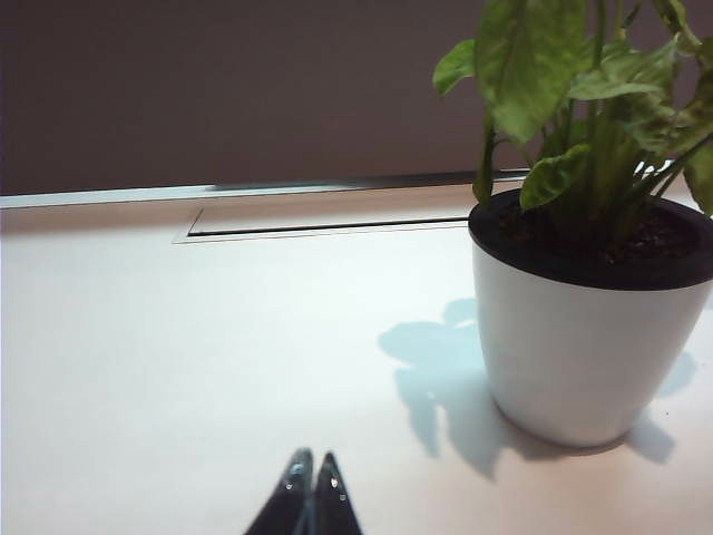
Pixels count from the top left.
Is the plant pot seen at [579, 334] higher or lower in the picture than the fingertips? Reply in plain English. The plant pot seen at [579, 334] is higher in the picture.
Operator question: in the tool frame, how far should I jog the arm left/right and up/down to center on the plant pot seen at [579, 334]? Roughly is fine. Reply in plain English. The gripper should go 11 centimeters right and 7 centimeters down.
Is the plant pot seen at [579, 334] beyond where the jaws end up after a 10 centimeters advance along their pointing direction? Yes.
